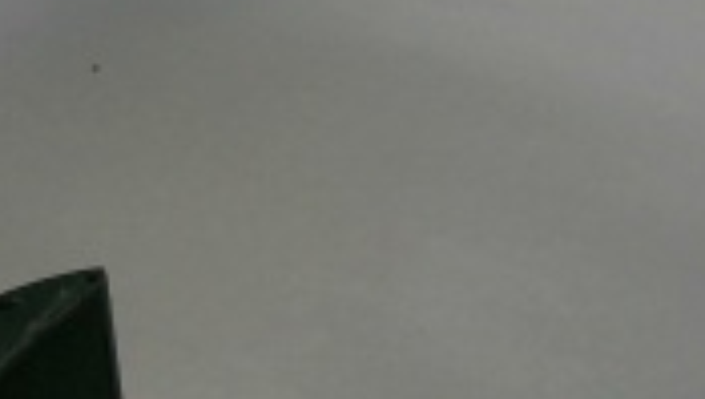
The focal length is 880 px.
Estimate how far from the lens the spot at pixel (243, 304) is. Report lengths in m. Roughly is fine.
Around 0.20 meters
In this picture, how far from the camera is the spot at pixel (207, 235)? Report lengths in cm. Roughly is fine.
Around 21 centimeters
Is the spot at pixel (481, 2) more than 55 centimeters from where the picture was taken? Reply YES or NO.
NO
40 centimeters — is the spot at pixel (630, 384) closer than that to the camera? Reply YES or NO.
YES
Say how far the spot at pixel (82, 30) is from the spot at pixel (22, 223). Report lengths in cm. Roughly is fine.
Around 9 centimeters
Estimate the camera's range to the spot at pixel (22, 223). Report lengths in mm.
Around 232 millimeters
